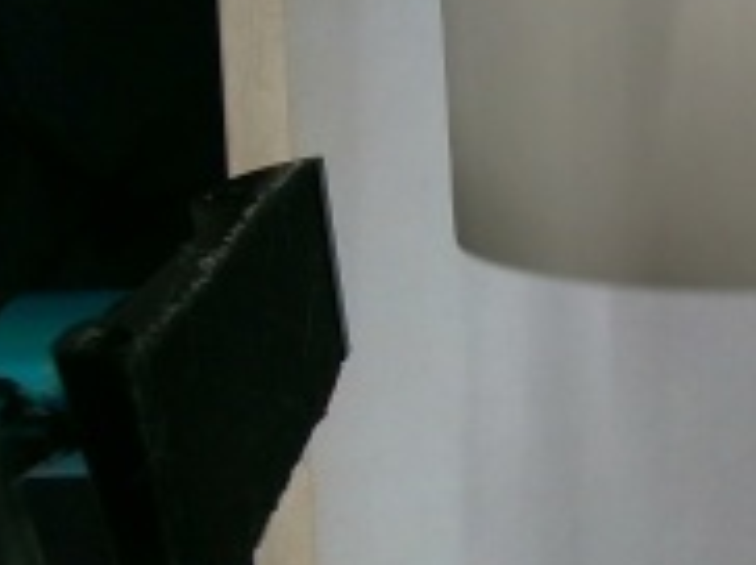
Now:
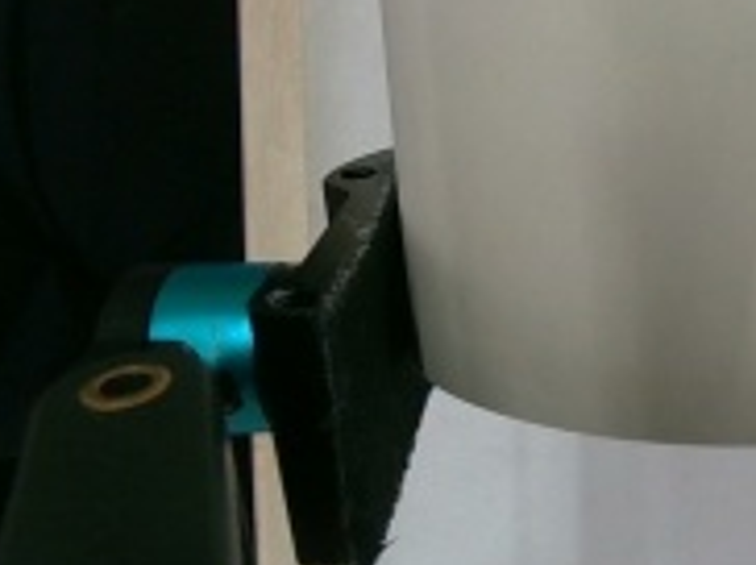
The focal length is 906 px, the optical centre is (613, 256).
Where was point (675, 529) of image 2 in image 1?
[633, 470]
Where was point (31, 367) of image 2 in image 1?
[13, 260]
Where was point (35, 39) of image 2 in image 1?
out of view
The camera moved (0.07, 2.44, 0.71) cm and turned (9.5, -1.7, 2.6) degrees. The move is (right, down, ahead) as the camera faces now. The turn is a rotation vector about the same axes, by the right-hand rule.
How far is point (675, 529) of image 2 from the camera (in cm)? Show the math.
Match in image 1: (633, 470)
Lens distortion: small
Without the rotation = (633, 470) rotated by (-9.5, 1.7, -2.6) degrees = (676, 635)
Disparity in y = 635 - 529 = 106 px
Pixels from centre = 635 - 256 = 379 px
Depth = (focal length * move down - pixels from centre * move ahead) / disparity = (906 * 2.44 - 379 * 0.71) / 106 = (2210.64 - 269.09) / 106 = 1941.55 / 106 = 18.3 cm
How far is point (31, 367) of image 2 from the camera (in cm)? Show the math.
Match in image 1: (13, 260)
Lens distortion: small
Without the rotation = (13, 260) rotated by (-9.5, 1.7, -2.6) degrees = (45, 437)
Disparity in y = 437 - 367 = 70 px
Pixels from centre = 437 - 256 = 181 px
Depth = (focal length * move down - pixels from centre * move ahead) / disparity = (906 * 2.44 - 181 * 0.71) / 70 = (2210.64 - 128.51) / 70 = 2082.13 / 70 = 29.7 cm
